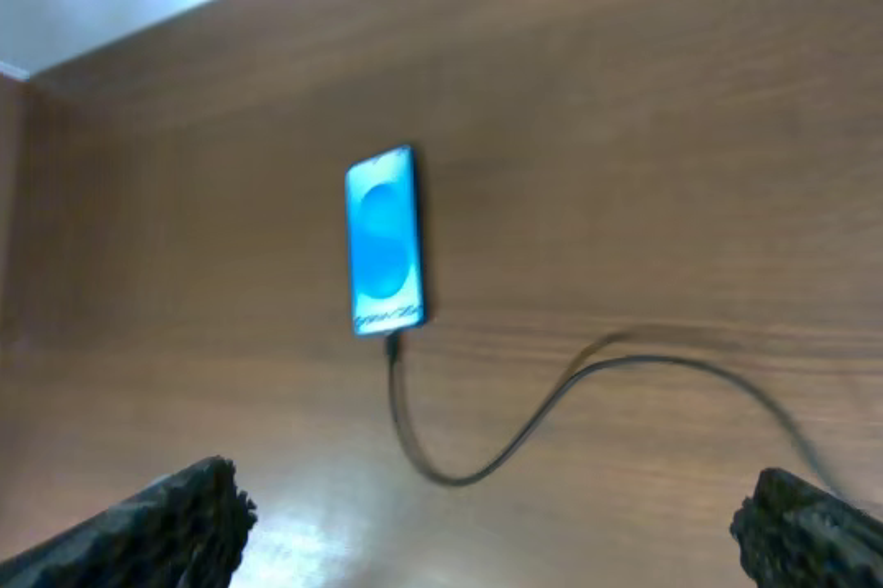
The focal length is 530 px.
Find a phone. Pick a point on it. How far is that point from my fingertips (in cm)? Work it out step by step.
Where the fingertips would meet: at (496, 489), depth ≈ 9.5 cm
Phone: at (379, 178), depth ≈ 47.5 cm
Forward = object depth - fingertip depth = 47.5 - 9.5 = 38.0 cm
Right of the fingertips ≈ -10.4 cm
Down from the fingertips ≈ -13.8 cm
Distance = √(forward² + right² + down²) = √(38.0² + (-10.4)² + (-13.8)²) = 41.7 cm
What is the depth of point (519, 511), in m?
0.391
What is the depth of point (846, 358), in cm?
31.3
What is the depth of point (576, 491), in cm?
37.5
